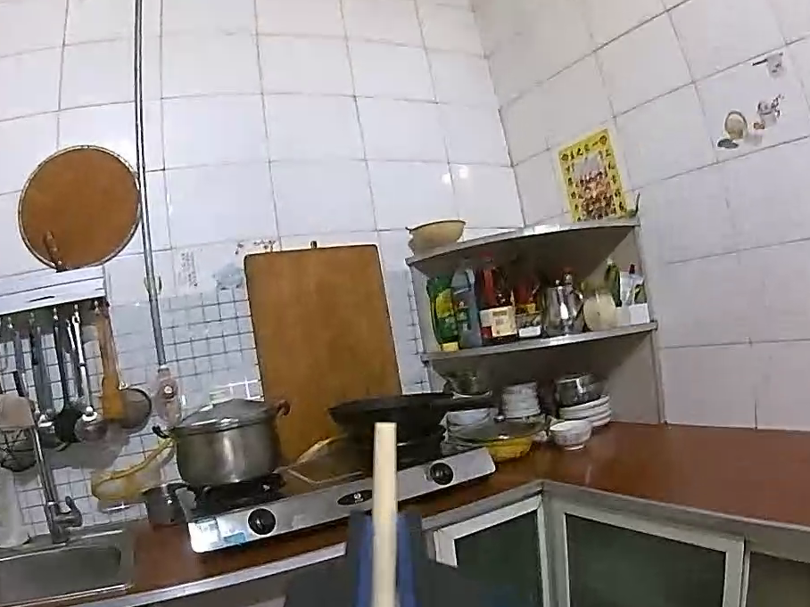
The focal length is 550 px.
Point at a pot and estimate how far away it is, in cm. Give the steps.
Location: (227, 440)
Endpoints: (217, 403), (236, 483)
Apparent span = √((236 − 217)² + (483 − 403)²) = 82 px
Actual span ≈ 17.8 cm
Depth = focal length × actual span ÷ apparent span = 550 × 17.8 ÷ 82 = 119.4 cm
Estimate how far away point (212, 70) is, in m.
1.505
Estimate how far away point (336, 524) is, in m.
1.134
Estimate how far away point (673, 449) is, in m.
1.257
